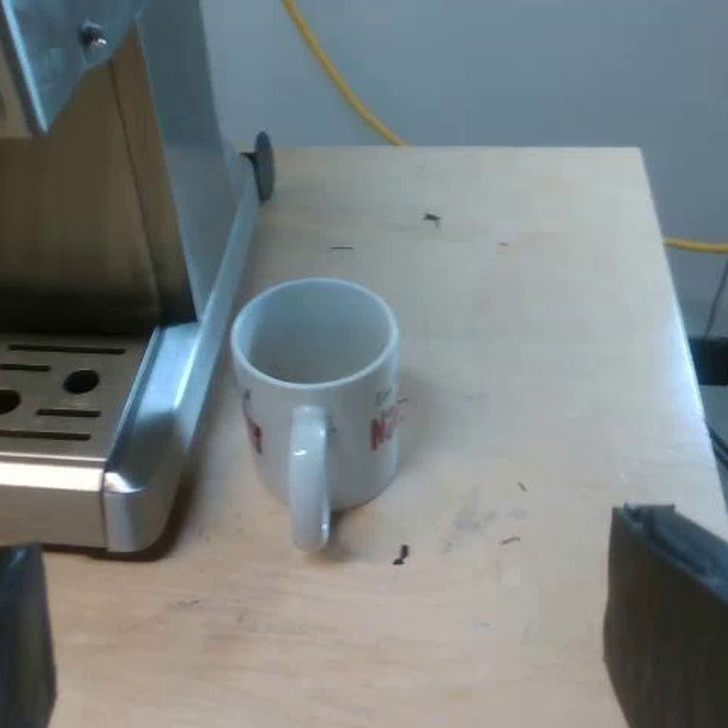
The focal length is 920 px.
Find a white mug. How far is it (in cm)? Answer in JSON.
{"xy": [317, 396], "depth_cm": 43.0}
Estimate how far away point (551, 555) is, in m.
0.465
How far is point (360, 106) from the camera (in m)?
1.179
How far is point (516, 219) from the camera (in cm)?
67.4
